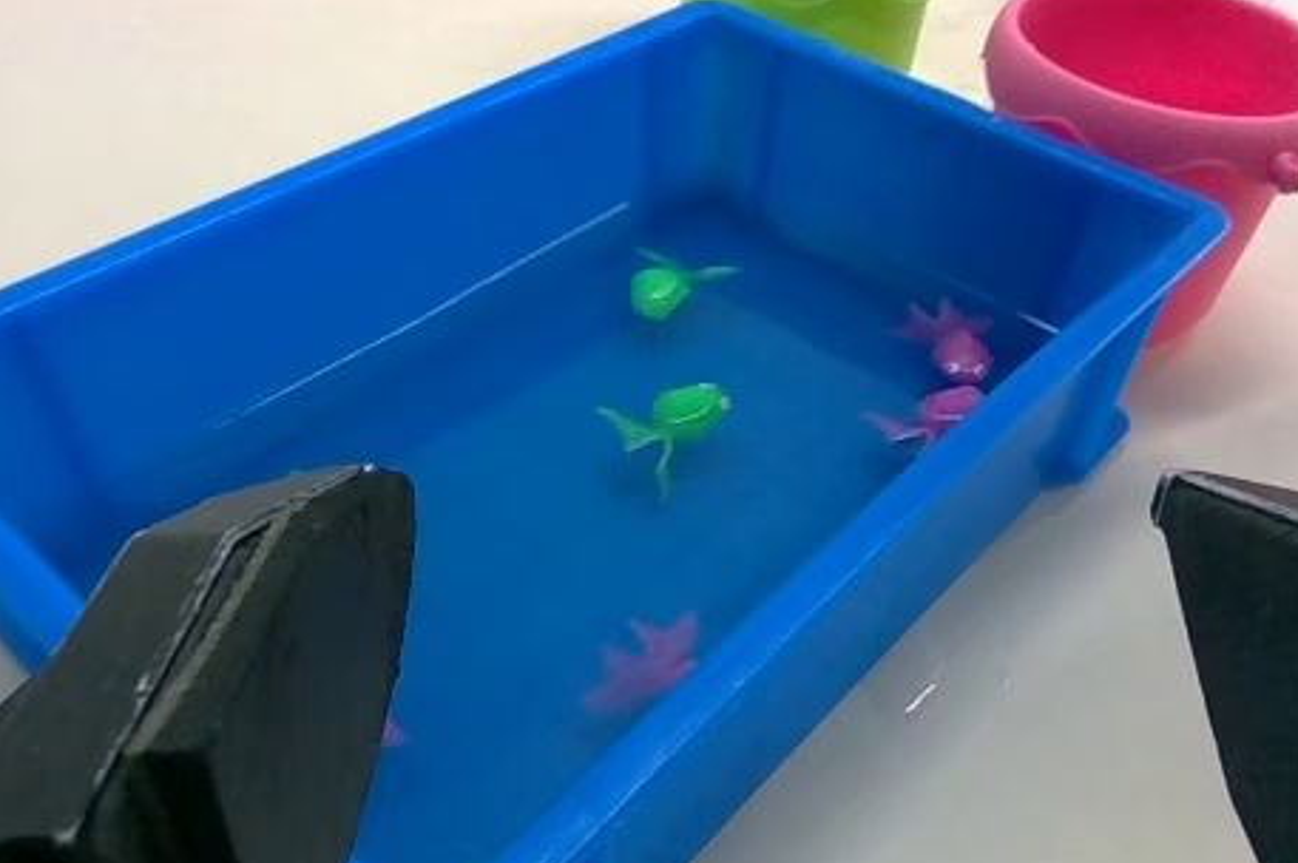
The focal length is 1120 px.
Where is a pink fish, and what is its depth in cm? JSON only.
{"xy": [637, 679], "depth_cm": 26.3}
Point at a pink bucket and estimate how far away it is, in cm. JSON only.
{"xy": [1191, 83], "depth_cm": 39.1}
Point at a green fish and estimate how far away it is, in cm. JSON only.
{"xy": [685, 410], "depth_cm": 30.7}
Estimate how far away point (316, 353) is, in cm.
29.7
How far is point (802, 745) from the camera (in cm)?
25.5
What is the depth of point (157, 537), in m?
0.073
